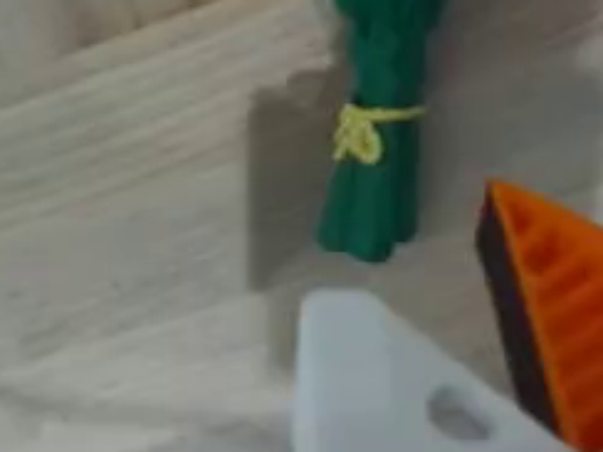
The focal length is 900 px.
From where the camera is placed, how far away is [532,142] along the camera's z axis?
277 mm

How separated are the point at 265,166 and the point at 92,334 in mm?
79

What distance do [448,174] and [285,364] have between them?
0.081m

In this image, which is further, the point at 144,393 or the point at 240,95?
the point at 144,393

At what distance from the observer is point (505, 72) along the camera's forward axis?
26.9 cm

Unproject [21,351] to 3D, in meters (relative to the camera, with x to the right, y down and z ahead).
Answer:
(-0.091, 0.041, 0.288)

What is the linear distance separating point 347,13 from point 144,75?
62 mm

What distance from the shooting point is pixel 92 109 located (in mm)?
266

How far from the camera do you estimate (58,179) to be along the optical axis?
0.894 feet

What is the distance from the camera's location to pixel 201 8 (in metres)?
0.259

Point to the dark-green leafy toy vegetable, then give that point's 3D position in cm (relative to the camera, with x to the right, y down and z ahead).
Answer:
[379,117], at (2.1, -3.0, 25.0)

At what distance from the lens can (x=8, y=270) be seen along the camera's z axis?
28.0cm

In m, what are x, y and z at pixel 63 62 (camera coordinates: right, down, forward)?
(-0.070, -0.048, 0.262)

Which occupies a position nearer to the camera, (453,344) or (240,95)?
(240,95)

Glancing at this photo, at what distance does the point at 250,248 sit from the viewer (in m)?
0.282

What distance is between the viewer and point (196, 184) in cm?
27.5
